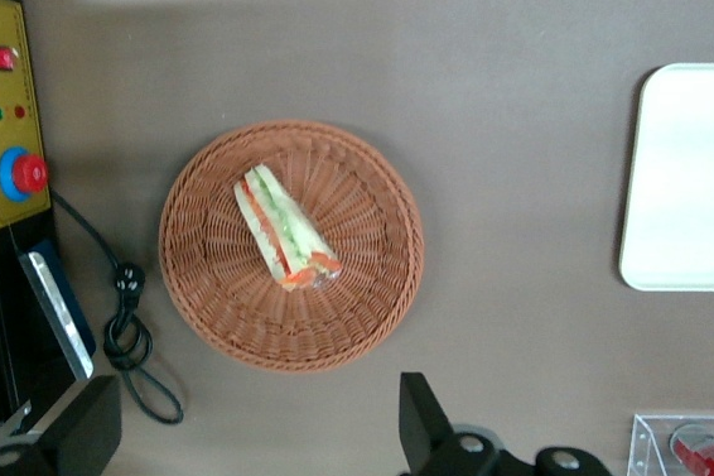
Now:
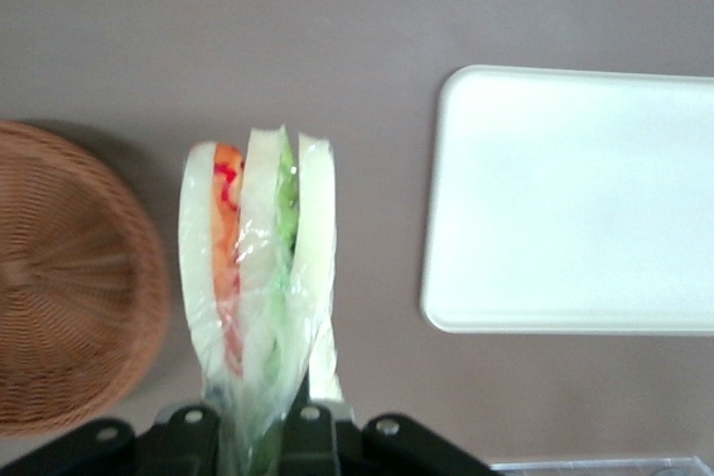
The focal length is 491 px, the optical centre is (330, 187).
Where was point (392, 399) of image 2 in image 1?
[590, 352]
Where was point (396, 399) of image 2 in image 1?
[593, 352]
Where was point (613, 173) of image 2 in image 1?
out of view
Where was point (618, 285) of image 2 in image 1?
out of view
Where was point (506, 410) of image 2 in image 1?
[693, 365]
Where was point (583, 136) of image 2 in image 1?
out of view
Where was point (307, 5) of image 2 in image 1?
[529, 22]
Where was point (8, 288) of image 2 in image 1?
hidden
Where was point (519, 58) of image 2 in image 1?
[709, 55]
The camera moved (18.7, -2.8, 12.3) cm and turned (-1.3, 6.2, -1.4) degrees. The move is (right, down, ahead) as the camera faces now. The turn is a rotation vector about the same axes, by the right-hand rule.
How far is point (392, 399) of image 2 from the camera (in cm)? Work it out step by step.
Same point in image 1: (590, 352)
Lens distortion: small
Corrected for the turn = (590, 352) rotated by (1.3, -6.2, 1.4) degrees = (520, 337)
Parallax in x = 520 - 392 = 128 px
Pixels from centre = 520 - 330 = 190 px
Depth = (focal length * move right - pixels from centre * move ahead) / parallax = (491 * 18.7 - 190 * 12.3) / 128 = (9181.7 - 2337) / 128 = 6844.7 / 128 = 53.5 cm
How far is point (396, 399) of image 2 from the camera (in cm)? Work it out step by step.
Same point in image 1: (593, 352)
Lens distortion: small
Corrected for the turn = (593, 352) rotated by (1.3, -6.2, 1.4) degrees = (523, 337)
Parallax in x = 523 - 396 = 127 px
Pixels from centre = 523 - 330 = 193 px
Depth = (focal length * move right - pixels from centre * move ahead) / parallax = (491 * 18.7 - 193 * 12.3) / 127 = (9181.7 - 2373.9) / 127 = 6807.8 / 127 = 53.6 cm
